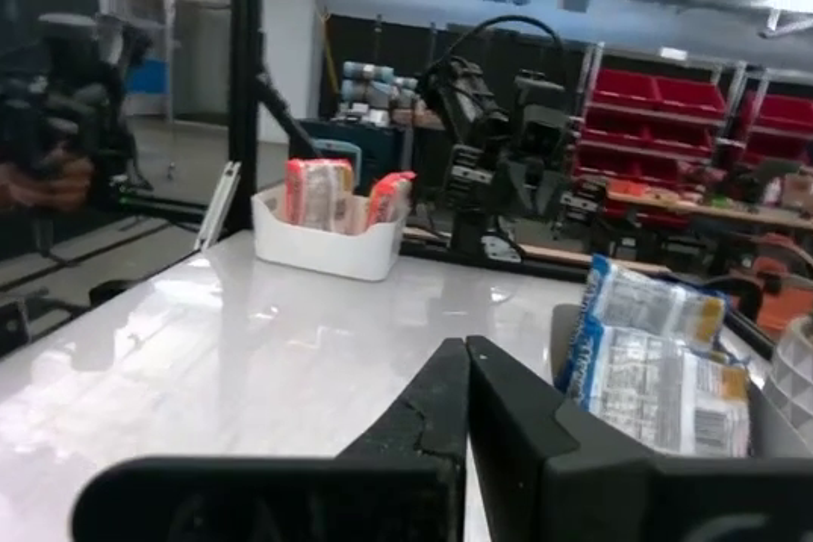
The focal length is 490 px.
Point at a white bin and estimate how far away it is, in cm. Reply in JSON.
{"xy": [356, 256], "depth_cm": 62.1}
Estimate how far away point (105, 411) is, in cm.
33.8
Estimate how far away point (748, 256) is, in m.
2.729
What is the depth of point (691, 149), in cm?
389.9
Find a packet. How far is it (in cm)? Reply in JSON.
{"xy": [665, 395], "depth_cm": 30.8}
